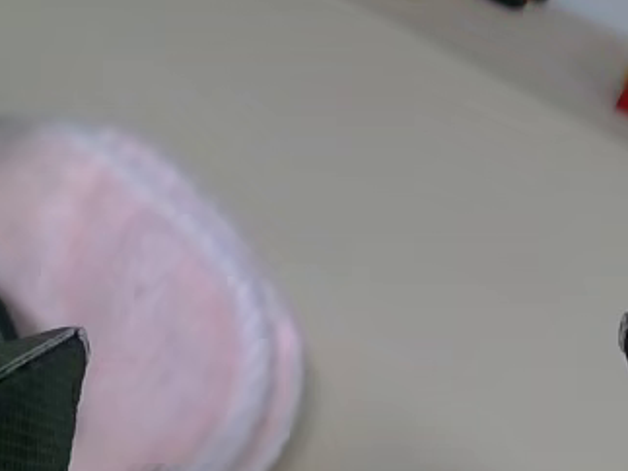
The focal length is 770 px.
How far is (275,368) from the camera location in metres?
0.230

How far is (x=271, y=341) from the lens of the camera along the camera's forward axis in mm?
232

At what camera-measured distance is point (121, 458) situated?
0.653 feet

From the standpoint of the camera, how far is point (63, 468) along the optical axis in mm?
88

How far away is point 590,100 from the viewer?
21.71 inches

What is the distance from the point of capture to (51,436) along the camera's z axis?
0.085 meters

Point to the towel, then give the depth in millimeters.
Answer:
[154,279], 225 millimeters

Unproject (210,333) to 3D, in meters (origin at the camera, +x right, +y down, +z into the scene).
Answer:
(-0.030, 0.029, 0.223)

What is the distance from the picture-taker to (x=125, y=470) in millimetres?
197

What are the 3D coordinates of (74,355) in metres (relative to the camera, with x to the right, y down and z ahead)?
(-0.031, 0.015, 0.096)

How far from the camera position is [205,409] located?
0.698 ft
